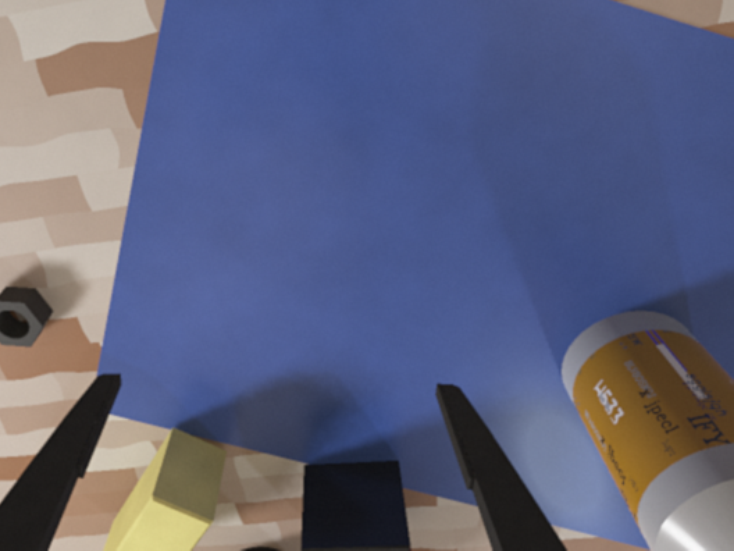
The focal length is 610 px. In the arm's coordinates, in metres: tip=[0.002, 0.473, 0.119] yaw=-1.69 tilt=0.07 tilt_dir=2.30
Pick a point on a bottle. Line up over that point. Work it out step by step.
Bottle: at (659, 426)
Going straight down, the gripper lands at: (295, 222)
Offset right in the image ≈ 0.144 m
Offset up in the image ≈ -0.046 m
Image right, in the arm's axes = (cos(yaw), sin(yaw)) = (cos(-1.69), sin(-1.69)) = (-0.119, -0.993)
Image up, in the arm's axes = (-sin(yaw), cos(yaw)) = (0.993, -0.119)
Move = offset right * image right + offset up * image up = 0.144 * (-0.119, -0.993) + (-0.046) * (0.993, -0.119) = (-0.063, -0.138) m
New position = tip + move = (0.002, 0.473) + (-0.063, -0.138) = (-0.061, 0.335) m
Distance to move = sqrt((-0.063)^2 + (-0.138)^2) = 0.152 m
Lined up before the move (within 0.02 m)? 0.152 >= 0.02, so no
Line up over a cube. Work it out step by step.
Cube: at (353, 508)
Going straight down, the gripper lands at: (295, 222)
Offset right in the image ≈ 0.037 m
Offset up in the image ≈ -0.146 m
Image right, in the arm's axes = (cos(yaw), sin(yaw)) = (cos(-1.69), sin(-1.69)) = (-0.119, -0.993)
Image up, in the arm's axes = (-sin(yaw), cos(yaw)) = (0.993, -0.119)
Move = offset right * image right + offset up * image up = 0.037 * (-0.119, -0.993) + (-0.146) * (0.993, -0.119) = (-0.149, -0.019) m
New position = tip + move = (0.002, 0.473) + (-0.149, -0.019) = (-0.147, 0.454) m
Distance to move = sqrt((-0.149)^2 + (-0.019)^2) = 0.150 m
Lined up before the move (within 0.02 m)? 0.150 >= 0.02, so no
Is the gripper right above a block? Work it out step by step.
Block: at (171, 498)
Going straight down, the gripper lands at: (295, 222)
Offset right in the image ≈ -0.053 m
Offset up in the image ≈ -0.132 m
Image right, in the arm's axes = (cos(yaw), sin(yaw)) = (cos(-1.69), sin(-1.69)) = (-0.119, -0.993)
Image up, in the arm's axes = (-sin(yaw), cos(yaw)) = (0.993, -0.119)
Move = offset right * image right + offset up * image up = -0.053 * (-0.119, -0.993) + (-0.132) * (0.993, -0.119) = (-0.125, 0.068) m
New position = tip + move = (0.002, 0.473) + (-0.125, 0.068) = (-0.123, 0.541) m
Distance to move = sqrt((-0.125)^2 + 0.068^2) = 0.142 m
Lined up (within 0.02 m)? 0.142 >= 0.02, so no
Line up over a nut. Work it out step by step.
Nut: at (13, 326)
Going straight down, the gripper lands at: (295, 222)
Offset right in the image ≈ -0.138 m
Offset up in the image ≈ -0.064 m
Image right, in the arm's axes = (cos(yaw), sin(yaw)) = (cos(-1.69), sin(-1.69)) = (-0.119, -0.993)
Image up, in the arm's axes = (-sin(yaw), cos(yaw)) = (0.993, -0.119)
Move = offset right * image right + offset up * image up = -0.138 * (-0.119, -0.993) + (-0.064) * (0.993, -0.119) = (-0.047, 0.145) m
New position = tip + move = (0.002, 0.473) + (-0.047, 0.145) = (-0.045, 0.618) m
Distance to move = sqrt((-0.047)^2 + 0.145^2) = 0.152 m
Lined up before the move (within 0.02 m)? 0.152 >= 0.02, so no
